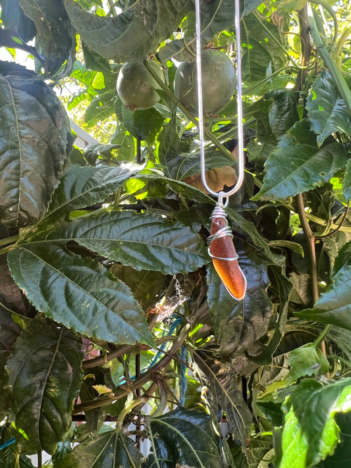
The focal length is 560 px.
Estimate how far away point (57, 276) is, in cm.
32.0
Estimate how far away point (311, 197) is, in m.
0.433
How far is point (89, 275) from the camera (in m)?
0.318
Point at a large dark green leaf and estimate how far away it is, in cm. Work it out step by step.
Position in the image: (135, 240)
Edges: (32, 236), (206, 253)
Apparent span = sqrt((206 - 32)^2 + (253 - 236)^2) = 175 px
Actual span ≈ 10.5 cm
Distance from the camera = focal length * actual span / apparent span = 560 * 10.5 / 175 = 33.6 cm
